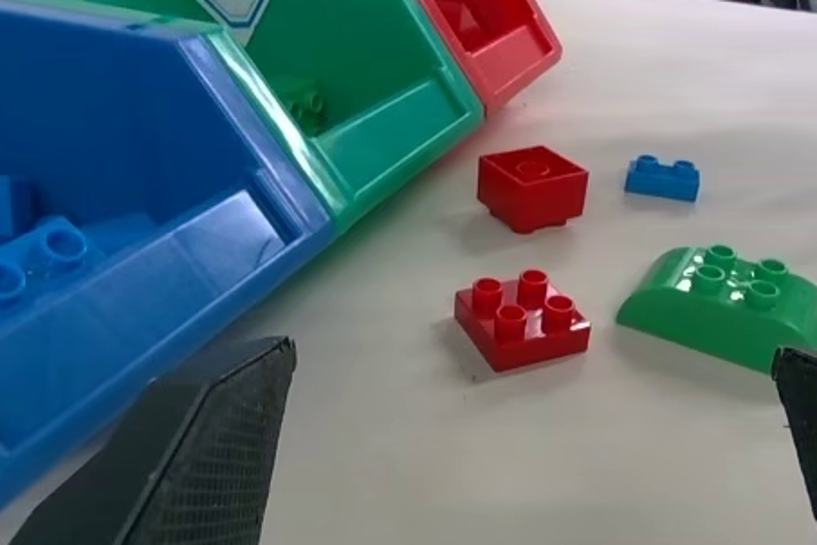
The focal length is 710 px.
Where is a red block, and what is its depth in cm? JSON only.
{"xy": [520, 320], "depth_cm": 20.0}
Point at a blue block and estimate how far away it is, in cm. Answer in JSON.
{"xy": [650, 179], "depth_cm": 31.1}
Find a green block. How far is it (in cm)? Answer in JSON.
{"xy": [733, 309], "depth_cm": 20.7}
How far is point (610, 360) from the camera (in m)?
0.212
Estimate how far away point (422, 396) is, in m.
0.193
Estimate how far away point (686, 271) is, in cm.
22.4
